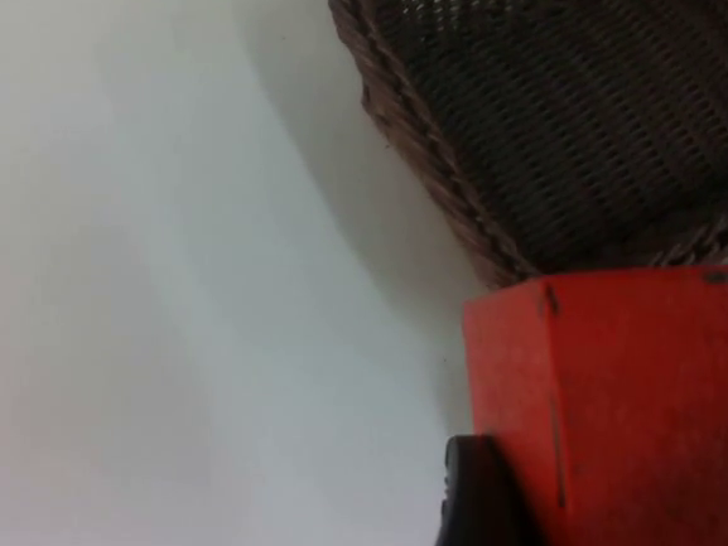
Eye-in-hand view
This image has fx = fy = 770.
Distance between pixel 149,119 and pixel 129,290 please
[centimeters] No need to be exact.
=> Roughly 9 centimeters in a straight line.
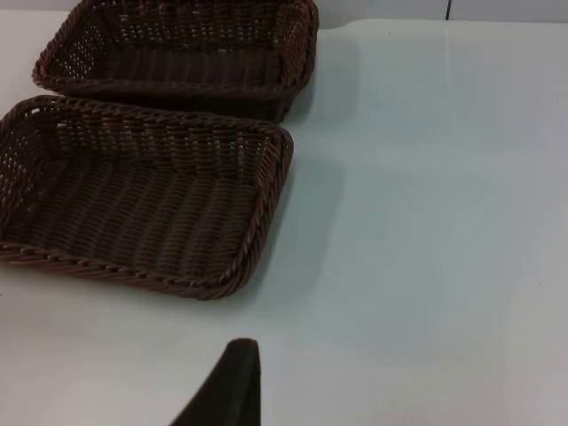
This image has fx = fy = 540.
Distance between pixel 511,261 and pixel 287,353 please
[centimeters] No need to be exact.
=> Roughly 21 centimeters in a straight line.
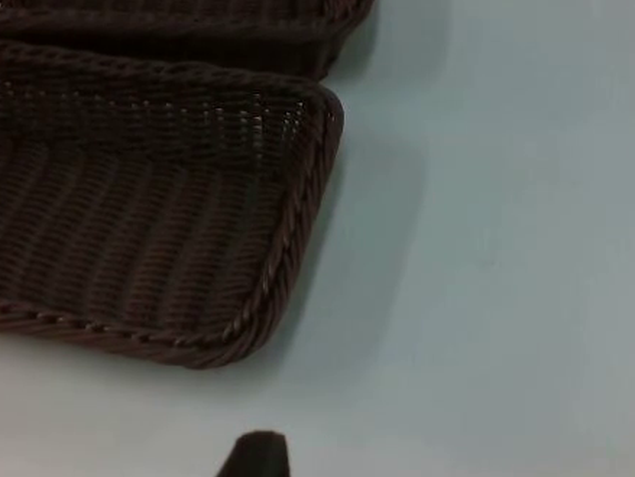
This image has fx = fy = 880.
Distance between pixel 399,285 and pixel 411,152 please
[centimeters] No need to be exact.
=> Roughly 11 centimeters in a straight line.
